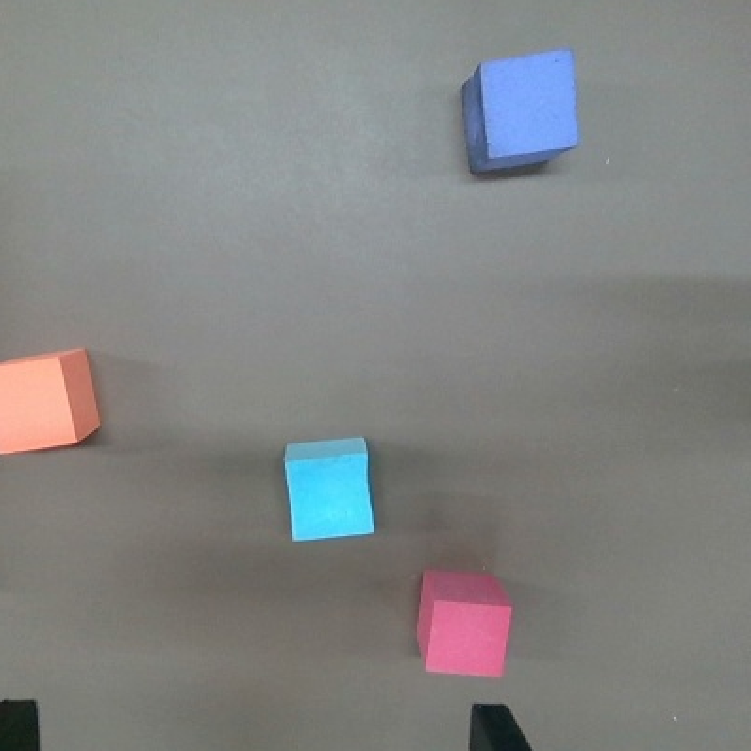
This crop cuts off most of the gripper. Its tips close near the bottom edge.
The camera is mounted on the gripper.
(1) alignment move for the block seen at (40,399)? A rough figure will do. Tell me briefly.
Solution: 7 in left and 2 in up, then it's aligned.
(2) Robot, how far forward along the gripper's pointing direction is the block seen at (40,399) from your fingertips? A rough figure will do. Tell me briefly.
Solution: 14 in or so.
